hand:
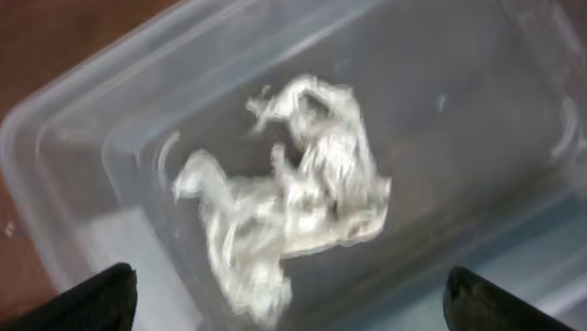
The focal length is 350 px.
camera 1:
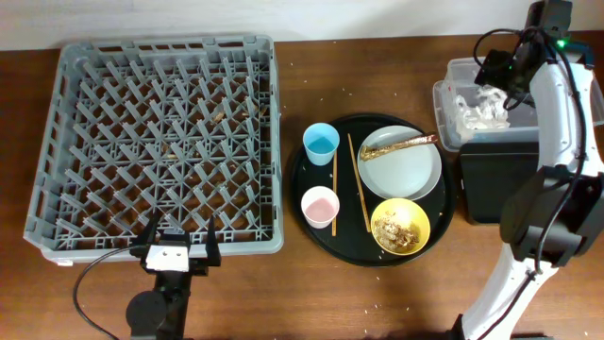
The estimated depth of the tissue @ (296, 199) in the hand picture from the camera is twenty-two centimetres.
